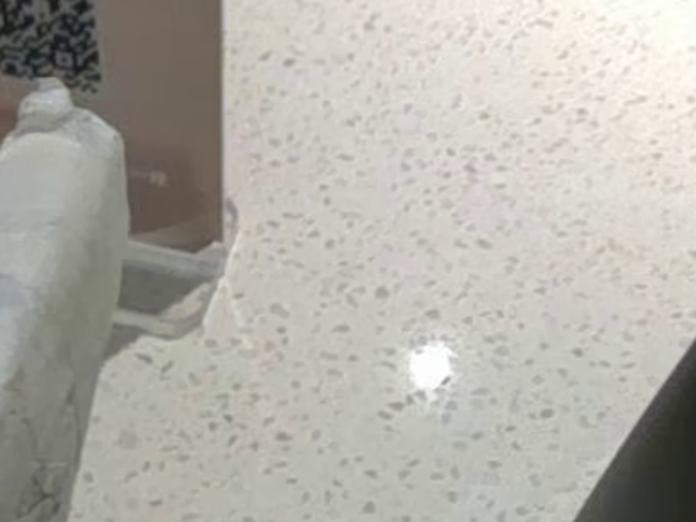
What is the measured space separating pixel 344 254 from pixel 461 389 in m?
0.054

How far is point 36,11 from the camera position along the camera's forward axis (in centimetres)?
26.5

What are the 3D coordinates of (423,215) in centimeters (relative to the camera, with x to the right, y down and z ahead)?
(2.2, -1.4, 33.6)

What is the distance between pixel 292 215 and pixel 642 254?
102 millimetres

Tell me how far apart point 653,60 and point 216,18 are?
18.3cm

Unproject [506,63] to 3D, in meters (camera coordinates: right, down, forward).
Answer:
(0.053, -0.065, 0.377)

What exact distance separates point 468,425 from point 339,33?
0.497 ft

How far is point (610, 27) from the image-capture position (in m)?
0.393

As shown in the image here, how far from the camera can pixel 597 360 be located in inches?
12.02

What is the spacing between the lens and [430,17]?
39.1cm

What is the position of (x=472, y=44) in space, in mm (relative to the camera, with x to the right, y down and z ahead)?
(42, -73, 383)

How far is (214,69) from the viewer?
0.264 meters

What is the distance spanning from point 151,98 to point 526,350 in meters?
0.118

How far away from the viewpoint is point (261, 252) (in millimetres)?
329

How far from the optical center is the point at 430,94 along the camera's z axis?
1.202 feet

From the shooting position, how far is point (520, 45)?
0.383 meters

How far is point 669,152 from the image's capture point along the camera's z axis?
354 millimetres
